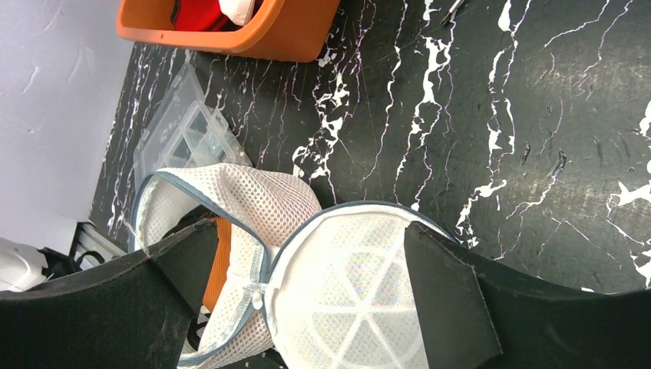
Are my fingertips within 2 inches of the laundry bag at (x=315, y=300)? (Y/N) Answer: N.
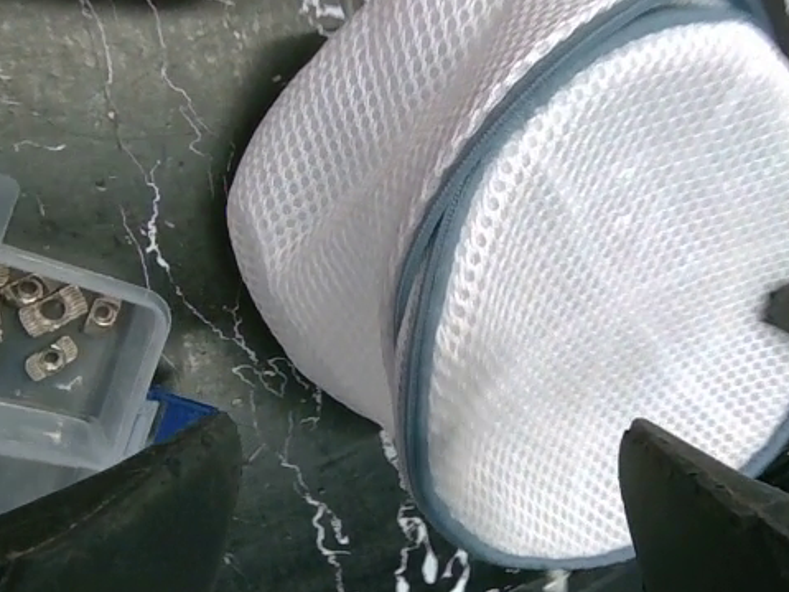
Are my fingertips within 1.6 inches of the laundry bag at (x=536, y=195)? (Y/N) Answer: N.
